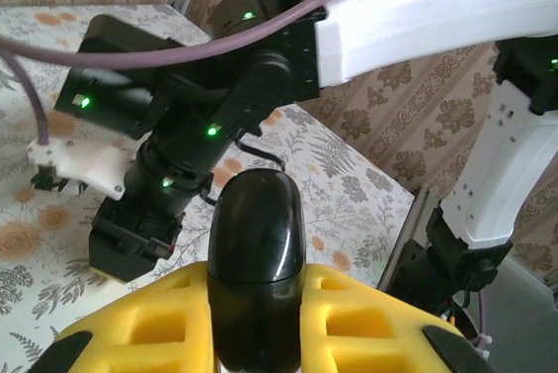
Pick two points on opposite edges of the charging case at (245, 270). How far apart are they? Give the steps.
True size: about 2.0 cm
Opposite edges: (207, 269), (304, 274)
Size in pixels = sqrt((304 - 207)^2 + (274 - 269)^2) = 97 px
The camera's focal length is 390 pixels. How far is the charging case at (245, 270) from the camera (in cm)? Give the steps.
Depth = focal length * true size / size in pixels = 390 * 2.0 / 97 = 8.0 cm
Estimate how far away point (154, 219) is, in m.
0.31
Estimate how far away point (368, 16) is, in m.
0.23
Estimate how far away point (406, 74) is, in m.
0.74
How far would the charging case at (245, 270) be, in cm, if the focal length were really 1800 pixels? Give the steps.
Depth = focal length * true size / size in pixels = 1800 * 2.0 / 97 = 37.1 cm
